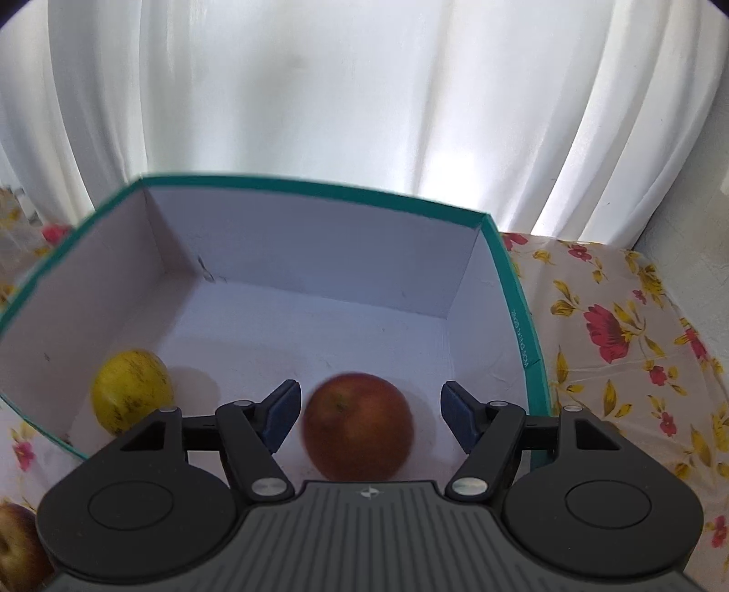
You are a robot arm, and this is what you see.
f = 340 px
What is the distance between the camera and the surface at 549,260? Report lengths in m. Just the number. 0.386
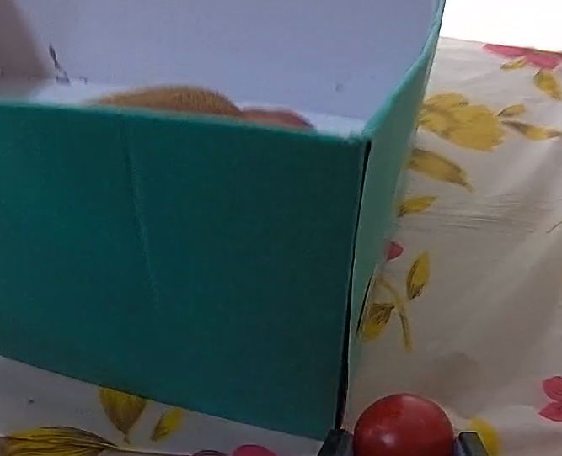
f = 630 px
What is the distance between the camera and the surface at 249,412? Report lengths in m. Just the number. 0.192
